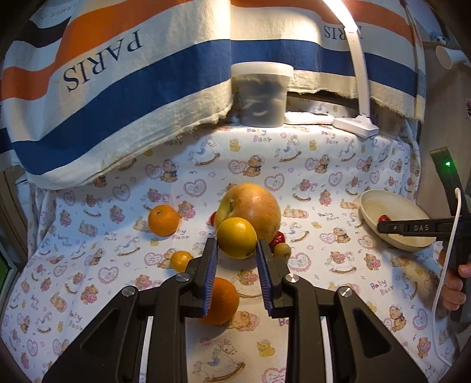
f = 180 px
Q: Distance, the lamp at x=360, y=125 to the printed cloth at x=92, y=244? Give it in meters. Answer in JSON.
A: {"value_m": 0.556}
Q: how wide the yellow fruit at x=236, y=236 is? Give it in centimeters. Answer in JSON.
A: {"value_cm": 2.7}
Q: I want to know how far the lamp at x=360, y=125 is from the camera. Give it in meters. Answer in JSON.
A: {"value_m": 0.270}
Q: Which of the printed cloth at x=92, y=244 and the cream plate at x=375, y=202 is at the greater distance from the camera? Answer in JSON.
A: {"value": "cream plate"}
